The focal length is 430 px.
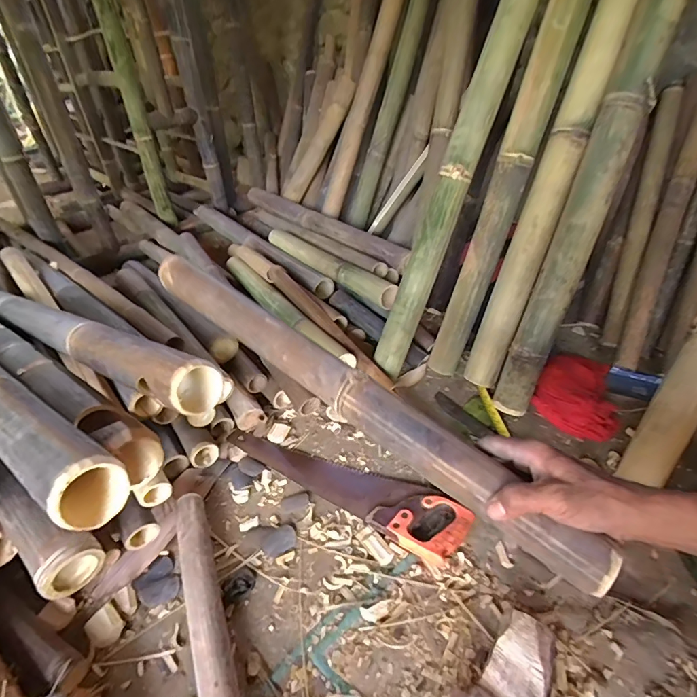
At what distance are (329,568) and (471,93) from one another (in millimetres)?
912

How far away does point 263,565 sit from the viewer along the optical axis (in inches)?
27.29

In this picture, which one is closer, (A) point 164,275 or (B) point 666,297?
(A) point 164,275

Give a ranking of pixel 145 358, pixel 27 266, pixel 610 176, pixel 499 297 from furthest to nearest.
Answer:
pixel 27 266 > pixel 499 297 > pixel 610 176 > pixel 145 358

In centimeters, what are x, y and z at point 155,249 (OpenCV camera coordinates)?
(-67.2, -34.4, 148.6)

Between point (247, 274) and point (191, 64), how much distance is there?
91.7 cm

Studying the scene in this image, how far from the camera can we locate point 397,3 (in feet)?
4.396

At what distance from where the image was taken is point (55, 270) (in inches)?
46.37

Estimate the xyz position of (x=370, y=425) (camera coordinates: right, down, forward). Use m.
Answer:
(0.024, 0.084, 0.465)

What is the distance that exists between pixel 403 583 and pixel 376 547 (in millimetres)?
70

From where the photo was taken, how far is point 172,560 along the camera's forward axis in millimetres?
705

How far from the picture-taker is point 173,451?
2.732 ft

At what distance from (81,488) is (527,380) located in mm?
778

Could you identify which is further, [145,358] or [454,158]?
[454,158]

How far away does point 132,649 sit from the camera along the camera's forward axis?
608mm

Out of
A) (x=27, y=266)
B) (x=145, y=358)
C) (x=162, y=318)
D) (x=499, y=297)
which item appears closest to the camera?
(x=145, y=358)

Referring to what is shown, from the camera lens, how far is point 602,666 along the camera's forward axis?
561mm

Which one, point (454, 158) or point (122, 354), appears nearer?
point (122, 354)

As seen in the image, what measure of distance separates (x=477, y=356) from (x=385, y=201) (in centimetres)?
79.2

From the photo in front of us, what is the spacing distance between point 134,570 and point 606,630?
700mm

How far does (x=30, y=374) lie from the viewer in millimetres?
595

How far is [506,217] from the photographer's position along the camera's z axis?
3.002ft

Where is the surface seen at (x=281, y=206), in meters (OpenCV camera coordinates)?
(-0.259, -0.551, 1.654)
